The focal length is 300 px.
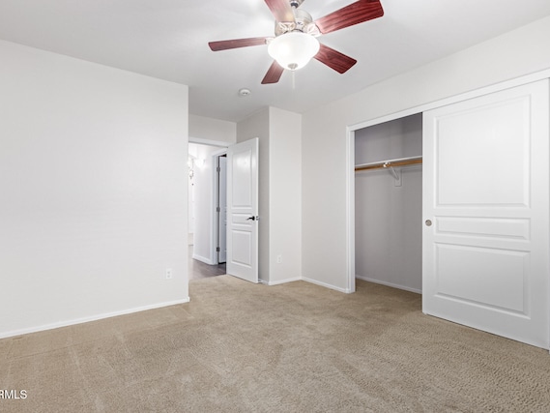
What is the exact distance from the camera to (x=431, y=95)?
303cm

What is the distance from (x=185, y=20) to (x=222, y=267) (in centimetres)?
426

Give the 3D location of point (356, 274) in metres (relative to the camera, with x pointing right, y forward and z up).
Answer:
(1.28, 4.78, -1.07)

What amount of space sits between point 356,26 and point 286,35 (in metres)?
0.91

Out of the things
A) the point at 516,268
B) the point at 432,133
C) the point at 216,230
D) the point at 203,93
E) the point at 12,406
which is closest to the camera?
the point at 12,406

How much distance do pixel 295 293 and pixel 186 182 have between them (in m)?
1.94

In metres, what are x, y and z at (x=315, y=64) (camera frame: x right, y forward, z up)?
(0.40, 3.02, 1.42)

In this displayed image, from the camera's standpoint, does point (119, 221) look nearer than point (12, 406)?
No

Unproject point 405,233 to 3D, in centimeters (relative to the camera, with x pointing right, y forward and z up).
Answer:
(175, 410, -36)

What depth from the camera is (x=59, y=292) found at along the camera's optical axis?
8.98 ft

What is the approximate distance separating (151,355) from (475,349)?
246 cm

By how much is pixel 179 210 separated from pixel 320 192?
195 cm

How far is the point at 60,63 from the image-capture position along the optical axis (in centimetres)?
278

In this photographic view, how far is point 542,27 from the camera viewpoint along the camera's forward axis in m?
2.36

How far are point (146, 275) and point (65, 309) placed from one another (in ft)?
2.51

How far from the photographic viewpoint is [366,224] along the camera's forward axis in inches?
181

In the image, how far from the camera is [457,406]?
1.66m

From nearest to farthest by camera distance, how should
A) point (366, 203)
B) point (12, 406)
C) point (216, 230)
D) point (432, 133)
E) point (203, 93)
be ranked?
point (12, 406) → point (432, 133) → point (203, 93) → point (366, 203) → point (216, 230)

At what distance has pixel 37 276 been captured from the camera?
104 inches

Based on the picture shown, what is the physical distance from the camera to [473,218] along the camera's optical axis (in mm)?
2779

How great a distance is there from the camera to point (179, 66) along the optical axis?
3.02 m

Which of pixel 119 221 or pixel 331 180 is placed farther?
pixel 331 180
